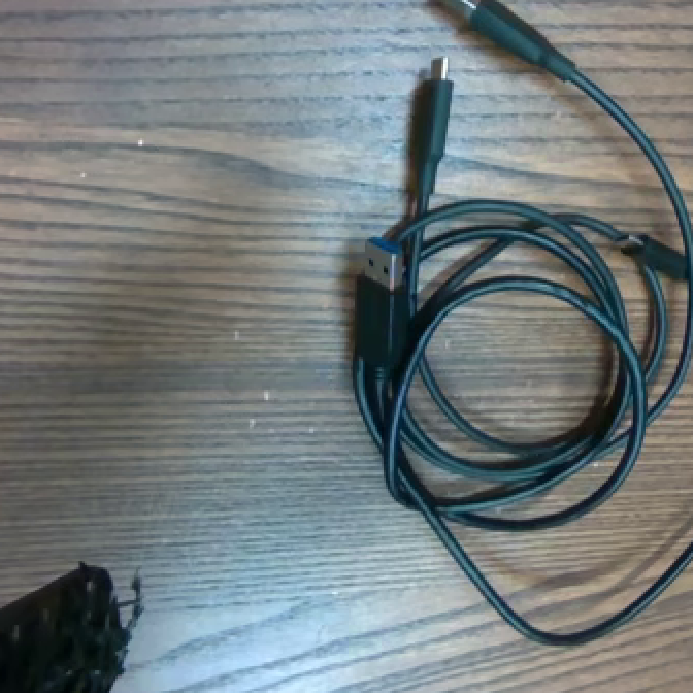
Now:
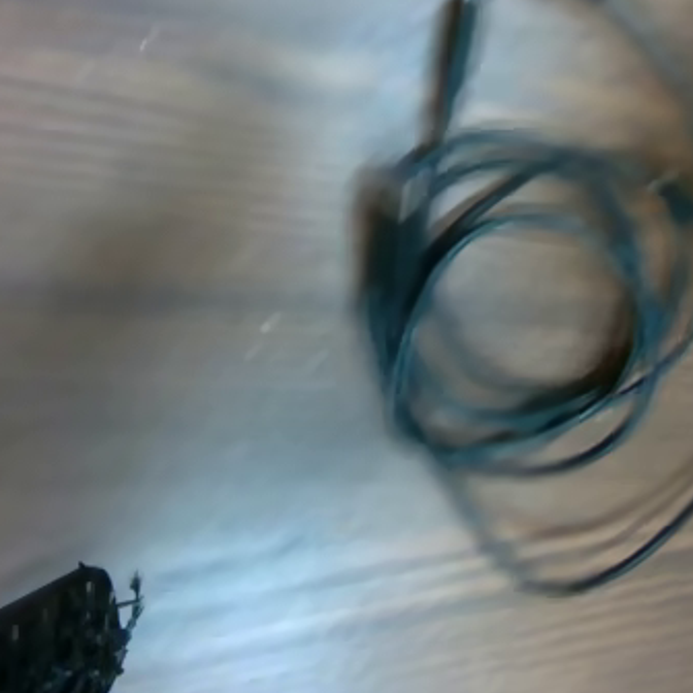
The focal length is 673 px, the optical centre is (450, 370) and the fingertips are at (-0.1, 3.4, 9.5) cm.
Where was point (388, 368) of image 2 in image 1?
[385, 430]
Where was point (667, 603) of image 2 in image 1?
[671, 647]
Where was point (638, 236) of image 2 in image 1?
[616, 290]
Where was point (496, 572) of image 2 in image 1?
[500, 625]
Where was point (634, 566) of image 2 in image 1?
[637, 612]
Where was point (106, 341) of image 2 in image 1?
[110, 419]
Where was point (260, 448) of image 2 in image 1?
[262, 515]
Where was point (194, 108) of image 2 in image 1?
[190, 194]
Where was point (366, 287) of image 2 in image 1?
[359, 354]
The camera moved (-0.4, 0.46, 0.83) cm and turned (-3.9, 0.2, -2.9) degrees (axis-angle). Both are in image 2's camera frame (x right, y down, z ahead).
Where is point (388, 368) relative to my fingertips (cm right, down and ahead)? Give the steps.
Same point in image 1: (385, 430)
Lens distortion: small, but the shift is too small to rely on once the turn is undone
Estimated depth: about 23.3 cm
Right of the camera = (x - centre x) * depth / focal length = (388 - 450) * 23.3 / 673 = -2.1 cm
Down from the camera = (y - centre y) * depth / focal length = (368 - 370) * 23.3 / 673 = -0.1 cm
Offset = (right, down, depth) - fingertips = (-2.1, -0.1, 23.3) - (-0.1, 3.4, 9.5) = (-2.0, -3.5, 13.8) cm
Between the fingers? no
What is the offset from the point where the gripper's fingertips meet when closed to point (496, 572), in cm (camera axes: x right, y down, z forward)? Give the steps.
Same point in image 1: (500, 625)
Lens distortion: small
Without the rotation = (500, 625) rotated by (3.9, -0.2, 2.9) degrees = (485, 576)
Disparity in x = 485 - 496 = -11 px
Pixels from centre = 485 - 450 = 35 px
Depth = (focal length * move right - pixels from centre * move ahead) / disparity = (673 * (-0.4) - 35 * 0.83) / (-11) = (-269.2 - 29.05) / (-11) = -298.25 / (-11) = 27.1 cm
Right of the camera = (x - centre x) * depth / focal length = (496 - 450) * 27.1 / 673 = 1.9 cm
Down from the camera = (y - centre y) * depth / focal length = (572 - 370) * 27.1 / 673 = 8.1 cm
Offset = (right, down, depth) - fingertips = (1.9, 8.1, 27.1) - (-0.1, 3.4, 9.5) = (2.0, 4.7, 17.6) cm
Between the fingers? no
